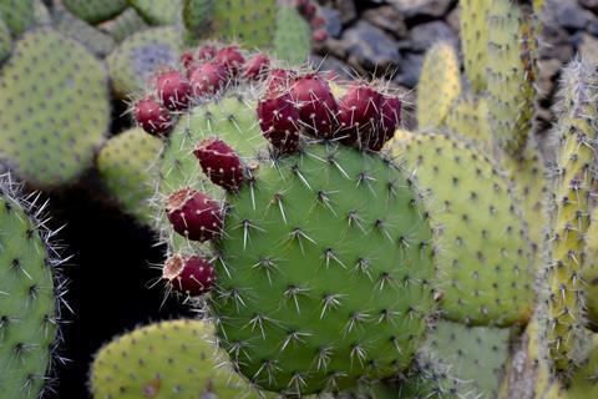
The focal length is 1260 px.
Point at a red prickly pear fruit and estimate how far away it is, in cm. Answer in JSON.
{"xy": [315, 105], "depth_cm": 86.8}
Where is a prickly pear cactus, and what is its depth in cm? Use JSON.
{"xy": [472, 231], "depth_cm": 116.2}
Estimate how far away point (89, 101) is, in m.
1.733
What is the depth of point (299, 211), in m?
0.865
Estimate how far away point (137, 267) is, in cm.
166.4
